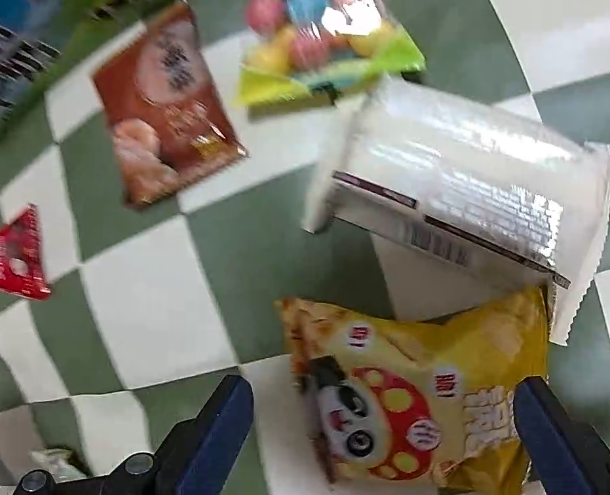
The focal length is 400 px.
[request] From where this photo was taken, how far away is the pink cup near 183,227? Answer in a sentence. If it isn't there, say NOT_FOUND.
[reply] NOT_FOUND
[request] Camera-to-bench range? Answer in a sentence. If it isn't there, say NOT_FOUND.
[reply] NOT_FOUND
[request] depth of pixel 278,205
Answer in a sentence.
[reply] The depth is 15.6 cm.
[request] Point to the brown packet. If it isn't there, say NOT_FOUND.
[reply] 164,105
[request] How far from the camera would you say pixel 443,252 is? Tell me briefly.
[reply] 13.4 cm.
